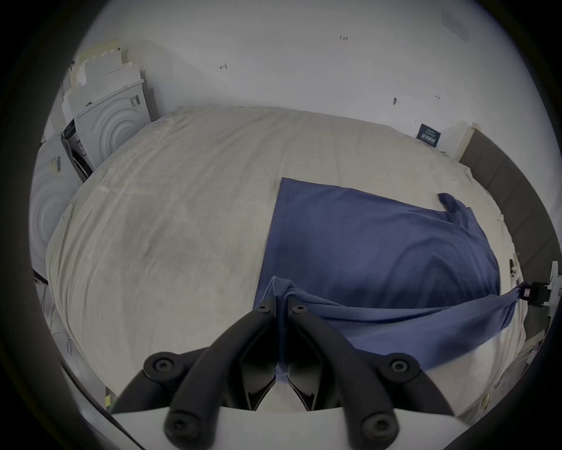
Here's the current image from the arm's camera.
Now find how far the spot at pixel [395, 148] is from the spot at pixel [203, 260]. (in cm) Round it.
71
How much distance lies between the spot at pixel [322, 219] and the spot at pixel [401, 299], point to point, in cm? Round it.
18
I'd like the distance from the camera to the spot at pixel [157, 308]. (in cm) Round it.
17
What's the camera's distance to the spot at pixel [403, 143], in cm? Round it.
57
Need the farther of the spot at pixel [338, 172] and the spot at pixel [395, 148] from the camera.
spot at pixel [395, 148]
